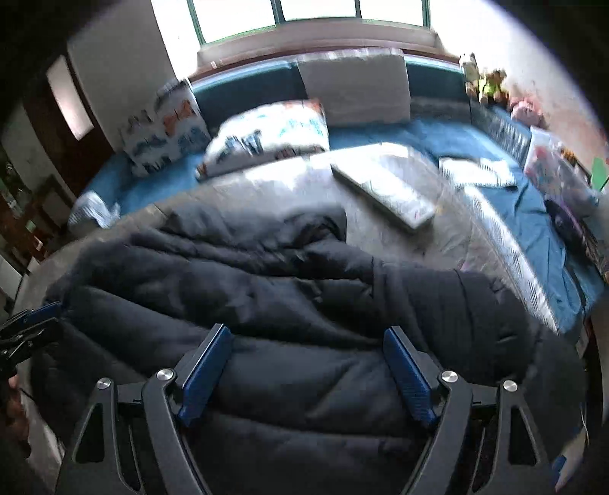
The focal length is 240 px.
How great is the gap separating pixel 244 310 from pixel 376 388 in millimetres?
75

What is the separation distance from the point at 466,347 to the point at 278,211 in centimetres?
23.6

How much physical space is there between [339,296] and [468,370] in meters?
0.087

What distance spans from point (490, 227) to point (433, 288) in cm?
65.6

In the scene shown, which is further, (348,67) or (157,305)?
(348,67)

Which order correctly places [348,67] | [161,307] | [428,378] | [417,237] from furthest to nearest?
[348,67]
[417,237]
[161,307]
[428,378]

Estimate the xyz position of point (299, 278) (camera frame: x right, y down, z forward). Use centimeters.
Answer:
(-0.3, 1.8, 13.7)

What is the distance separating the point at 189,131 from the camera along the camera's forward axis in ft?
3.397

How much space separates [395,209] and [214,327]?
209mm

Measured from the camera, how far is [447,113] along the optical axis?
3.864 ft

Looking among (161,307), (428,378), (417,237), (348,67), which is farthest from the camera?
(348,67)

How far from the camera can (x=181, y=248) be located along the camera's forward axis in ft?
0.469

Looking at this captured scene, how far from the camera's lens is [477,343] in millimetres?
95

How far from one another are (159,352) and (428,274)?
0.515 ft

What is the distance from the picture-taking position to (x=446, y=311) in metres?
0.107

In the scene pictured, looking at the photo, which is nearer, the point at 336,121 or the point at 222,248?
the point at 222,248

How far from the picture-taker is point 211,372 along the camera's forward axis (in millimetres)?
79

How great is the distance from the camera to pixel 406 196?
0.790 feet

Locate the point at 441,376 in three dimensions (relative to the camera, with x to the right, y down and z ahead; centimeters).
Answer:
(5.0, 4.6, 6.4)

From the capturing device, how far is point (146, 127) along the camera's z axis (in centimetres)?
96.3

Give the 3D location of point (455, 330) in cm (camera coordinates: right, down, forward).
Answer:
(8.2, 4.3, 10.1)

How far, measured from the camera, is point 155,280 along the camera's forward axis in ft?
0.407

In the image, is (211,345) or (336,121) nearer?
(211,345)
